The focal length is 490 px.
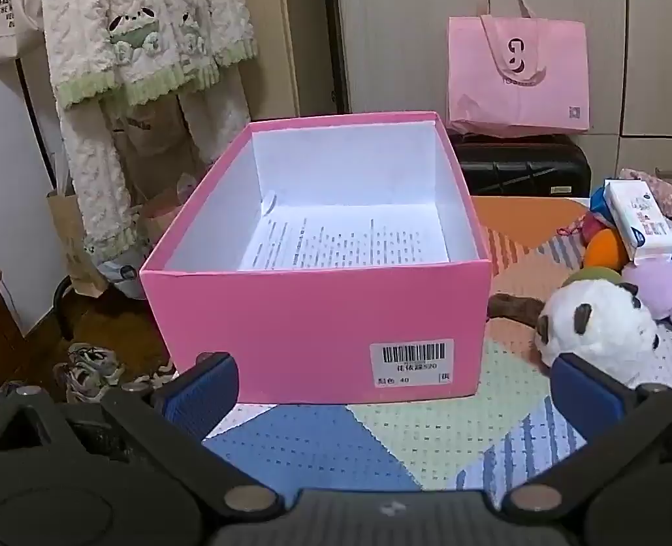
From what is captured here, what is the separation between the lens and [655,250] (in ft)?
1.083

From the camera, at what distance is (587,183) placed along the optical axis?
923mm

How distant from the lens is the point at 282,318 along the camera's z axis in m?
0.278

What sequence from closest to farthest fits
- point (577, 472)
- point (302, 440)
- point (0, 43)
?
1. point (577, 472)
2. point (302, 440)
3. point (0, 43)

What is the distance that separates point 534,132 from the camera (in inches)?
37.71

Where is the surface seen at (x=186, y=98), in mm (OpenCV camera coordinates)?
(-396, -441, 1167)

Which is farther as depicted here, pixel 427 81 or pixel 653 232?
pixel 427 81

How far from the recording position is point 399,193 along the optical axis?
521 millimetres

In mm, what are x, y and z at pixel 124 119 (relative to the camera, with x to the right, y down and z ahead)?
(-634, -437, 1295)

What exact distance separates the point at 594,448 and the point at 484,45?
1.037m

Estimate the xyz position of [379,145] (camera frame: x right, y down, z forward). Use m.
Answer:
(0.044, -0.132, 0.496)

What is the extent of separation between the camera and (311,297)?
269 millimetres

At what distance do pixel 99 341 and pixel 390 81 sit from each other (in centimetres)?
116.6

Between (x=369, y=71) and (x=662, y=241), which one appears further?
(x=369, y=71)

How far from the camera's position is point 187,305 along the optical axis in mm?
279

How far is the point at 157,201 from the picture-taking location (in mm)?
1216

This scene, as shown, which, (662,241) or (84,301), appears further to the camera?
(84,301)

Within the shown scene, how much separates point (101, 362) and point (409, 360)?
3.972ft

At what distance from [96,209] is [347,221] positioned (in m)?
0.651

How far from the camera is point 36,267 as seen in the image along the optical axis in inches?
52.27

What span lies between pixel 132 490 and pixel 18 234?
1522mm

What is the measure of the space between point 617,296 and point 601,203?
16.7 cm

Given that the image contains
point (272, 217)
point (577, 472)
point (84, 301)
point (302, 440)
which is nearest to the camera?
point (577, 472)
